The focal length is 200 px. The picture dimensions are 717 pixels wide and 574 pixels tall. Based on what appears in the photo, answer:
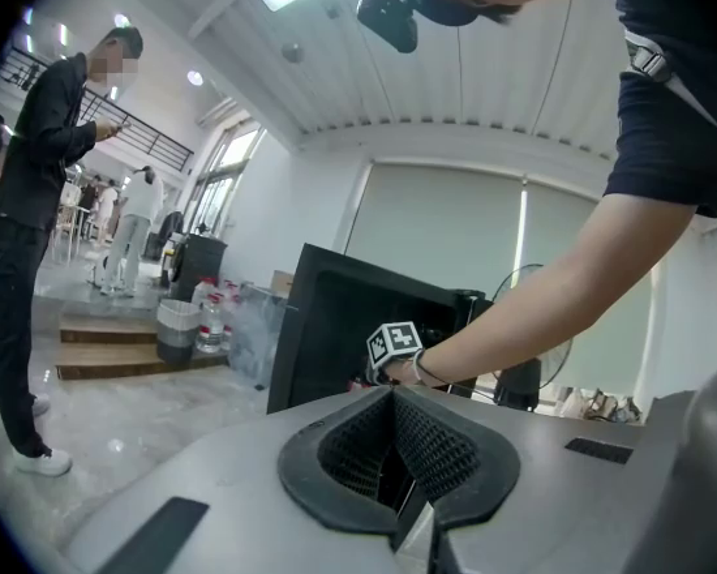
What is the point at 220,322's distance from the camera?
1.681 meters

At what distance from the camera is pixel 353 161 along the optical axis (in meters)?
2.036

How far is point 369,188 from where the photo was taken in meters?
2.143

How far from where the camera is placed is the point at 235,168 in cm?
342.0

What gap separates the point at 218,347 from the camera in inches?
65.35

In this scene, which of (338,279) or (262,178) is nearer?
(338,279)

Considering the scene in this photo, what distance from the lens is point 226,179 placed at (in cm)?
353.4

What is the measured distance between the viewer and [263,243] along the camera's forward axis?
2.393 m

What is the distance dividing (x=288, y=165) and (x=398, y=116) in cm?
155.8

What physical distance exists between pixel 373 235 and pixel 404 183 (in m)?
0.686

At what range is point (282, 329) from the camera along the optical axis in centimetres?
32.4

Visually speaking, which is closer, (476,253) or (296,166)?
(476,253)

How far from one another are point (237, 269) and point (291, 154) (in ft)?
5.731

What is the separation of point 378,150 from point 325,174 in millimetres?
675

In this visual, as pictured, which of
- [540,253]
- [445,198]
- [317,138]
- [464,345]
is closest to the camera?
[464,345]

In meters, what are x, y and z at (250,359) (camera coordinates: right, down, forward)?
(-0.923, 0.602, 1.547)

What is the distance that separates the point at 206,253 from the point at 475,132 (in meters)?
3.200

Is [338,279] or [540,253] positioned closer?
[338,279]

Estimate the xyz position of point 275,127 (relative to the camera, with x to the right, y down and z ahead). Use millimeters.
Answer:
(-1069, -1933, 1989)

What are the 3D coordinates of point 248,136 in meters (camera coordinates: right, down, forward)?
(-2.520, -3.275, 3.541)

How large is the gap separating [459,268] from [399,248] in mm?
617

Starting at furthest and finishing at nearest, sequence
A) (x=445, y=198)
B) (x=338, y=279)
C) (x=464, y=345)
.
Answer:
(x=445, y=198) → (x=338, y=279) → (x=464, y=345)

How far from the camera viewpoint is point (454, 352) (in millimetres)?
254
